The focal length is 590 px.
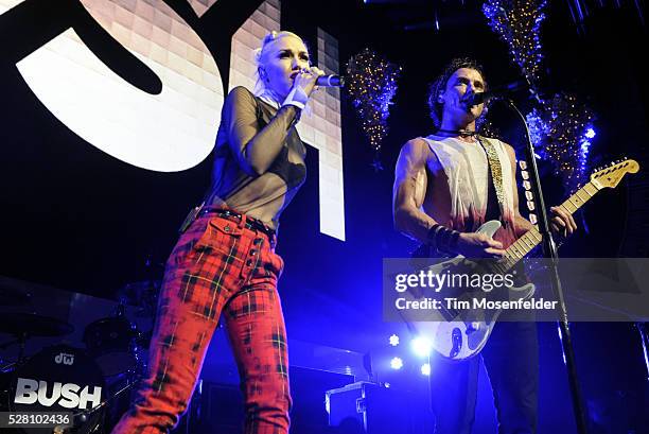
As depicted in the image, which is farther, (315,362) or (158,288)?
(315,362)

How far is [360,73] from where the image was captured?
16.8ft

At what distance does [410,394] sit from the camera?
4680 millimetres

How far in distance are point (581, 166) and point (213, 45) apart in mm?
2935

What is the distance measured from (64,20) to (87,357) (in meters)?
2.21

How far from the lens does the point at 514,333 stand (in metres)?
2.31

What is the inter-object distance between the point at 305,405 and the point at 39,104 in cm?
262

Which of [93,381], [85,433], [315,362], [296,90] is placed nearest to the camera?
[296,90]

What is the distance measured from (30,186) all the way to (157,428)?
2.38 m

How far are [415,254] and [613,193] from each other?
250 centimetres

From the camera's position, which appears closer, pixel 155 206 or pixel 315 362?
pixel 155 206

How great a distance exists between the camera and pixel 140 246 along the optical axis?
3.92 metres

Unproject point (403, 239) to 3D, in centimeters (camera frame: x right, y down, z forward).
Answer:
(73, 21, 551)

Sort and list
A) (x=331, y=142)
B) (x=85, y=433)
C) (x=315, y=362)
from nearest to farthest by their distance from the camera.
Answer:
(x=85, y=433) → (x=331, y=142) → (x=315, y=362)

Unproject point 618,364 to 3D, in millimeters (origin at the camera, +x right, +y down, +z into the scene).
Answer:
(2009, 1006, 4051)

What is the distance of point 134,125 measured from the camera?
3.68m

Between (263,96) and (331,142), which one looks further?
(331,142)

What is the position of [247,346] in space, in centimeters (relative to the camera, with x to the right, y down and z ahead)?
(-23, 38, 175)

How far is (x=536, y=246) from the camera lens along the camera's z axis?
263 centimetres

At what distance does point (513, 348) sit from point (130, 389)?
2.45 metres

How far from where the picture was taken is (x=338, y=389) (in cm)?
471

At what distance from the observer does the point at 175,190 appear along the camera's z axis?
3945 millimetres

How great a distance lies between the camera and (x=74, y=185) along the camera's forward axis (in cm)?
356
